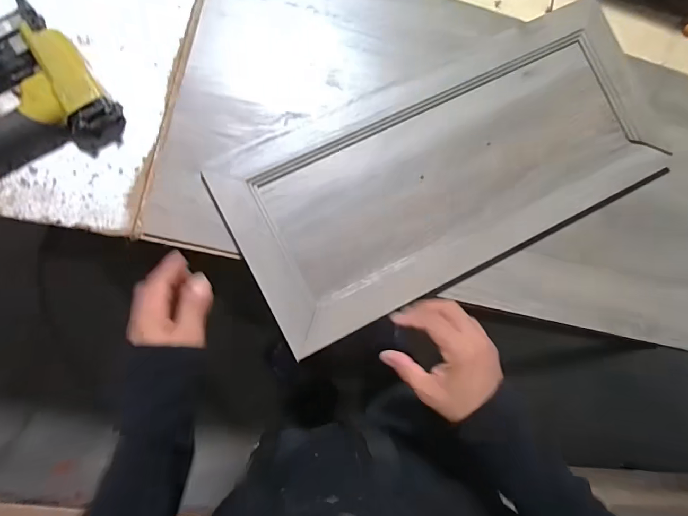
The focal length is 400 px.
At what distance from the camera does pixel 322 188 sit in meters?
0.45

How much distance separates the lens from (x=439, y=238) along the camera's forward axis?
47.4 centimetres

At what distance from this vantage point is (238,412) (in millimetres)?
1148

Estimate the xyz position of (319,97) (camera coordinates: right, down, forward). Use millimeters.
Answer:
(-27, -184, 459)

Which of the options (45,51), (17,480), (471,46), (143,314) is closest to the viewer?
(143,314)

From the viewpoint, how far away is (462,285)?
47.9cm

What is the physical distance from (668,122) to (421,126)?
1.107 ft

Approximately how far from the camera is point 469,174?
0.47 meters

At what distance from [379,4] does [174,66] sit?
9.86 inches

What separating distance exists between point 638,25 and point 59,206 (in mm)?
741

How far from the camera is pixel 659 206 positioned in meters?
0.50

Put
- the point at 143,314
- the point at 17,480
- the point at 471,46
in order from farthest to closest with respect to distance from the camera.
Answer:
1. the point at 17,480
2. the point at 471,46
3. the point at 143,314

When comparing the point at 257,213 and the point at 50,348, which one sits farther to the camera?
the point at 50,348

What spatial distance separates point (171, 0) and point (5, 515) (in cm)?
145.3

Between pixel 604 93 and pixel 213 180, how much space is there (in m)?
0.49

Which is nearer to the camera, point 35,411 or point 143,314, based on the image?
point 143,314

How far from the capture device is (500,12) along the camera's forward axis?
0.49m

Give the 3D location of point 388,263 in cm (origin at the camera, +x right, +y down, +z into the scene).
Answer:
(5.2, 0.6, 46.3)

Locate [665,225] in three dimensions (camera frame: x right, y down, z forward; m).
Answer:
(0.420, -0.043, 0.504)

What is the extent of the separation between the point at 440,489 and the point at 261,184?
34.1 centimetres

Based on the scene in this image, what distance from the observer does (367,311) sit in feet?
1.47

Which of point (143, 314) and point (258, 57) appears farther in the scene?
point (258, 57)

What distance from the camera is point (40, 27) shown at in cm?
40.9
